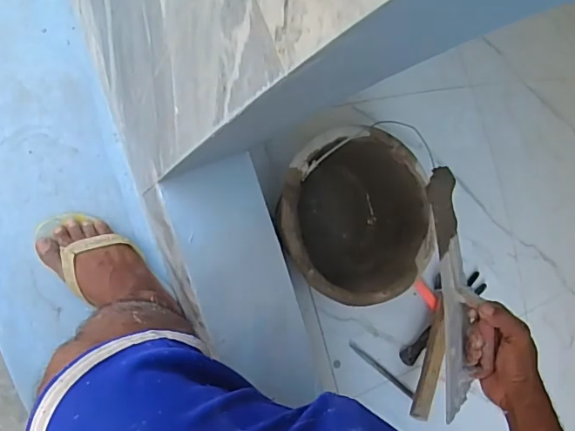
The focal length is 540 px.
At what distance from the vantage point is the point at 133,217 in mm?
760

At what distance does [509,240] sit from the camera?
1089 millimetres

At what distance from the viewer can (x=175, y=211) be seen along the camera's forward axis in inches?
24.94

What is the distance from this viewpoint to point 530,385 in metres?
0.533

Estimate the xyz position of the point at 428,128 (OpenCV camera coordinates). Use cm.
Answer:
(27.1, -17.8, 101.5)

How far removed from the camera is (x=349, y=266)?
880mm

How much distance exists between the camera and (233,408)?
1.048 ft

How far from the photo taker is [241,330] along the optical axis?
25.67 inches

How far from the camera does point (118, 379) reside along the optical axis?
290 mm

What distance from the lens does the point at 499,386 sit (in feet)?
1.848

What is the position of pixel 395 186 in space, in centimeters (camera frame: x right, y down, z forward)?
(16.7, -5.0, 83.3)

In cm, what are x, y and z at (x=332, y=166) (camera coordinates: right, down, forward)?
(7.3, -8.0, 85.9)
